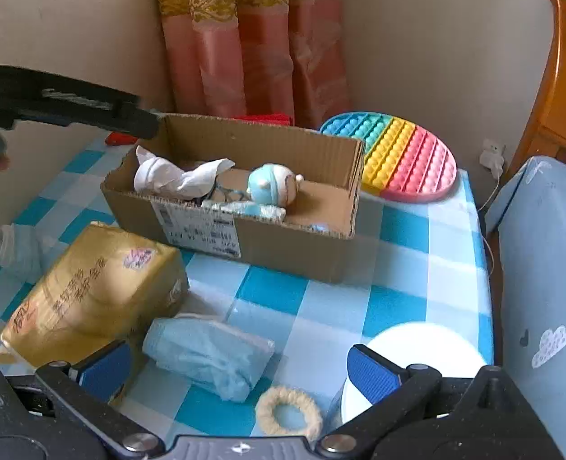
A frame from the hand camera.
Q: What's nearer the camera in this picture, point <339, 345> or point <59, 433>?
A: Point <59, 433>
Q: How far apart, point to point, are point <249, 50> and point <383, 53>? No need to be exact. Don't use digits.
A: Five hundred sixty-nine millimetres
Q: Could you estimate how far point <269, 146> is from the camera? No need to be exact. Don't use digits.
A: Three hundred fifty-two millimetres
Q: depth check: point <529, 302> vs point <383, 53>, which is farther
A: Point <383, 53>
Q: Which is closer: point <300, 43>, point <249, 50>?
A: Point <249, 50>
Q: how far apart point <269, 146> and point <300, 43>
No need to be exact. Don't use digits.
A: Four hundred forty-two millimetres
Q: Based on this photo, what's the distance between point <339, 345> and point <59, 433>? No need to be exact. Don't use digits.
A: Two hundred twenty-six millimetres
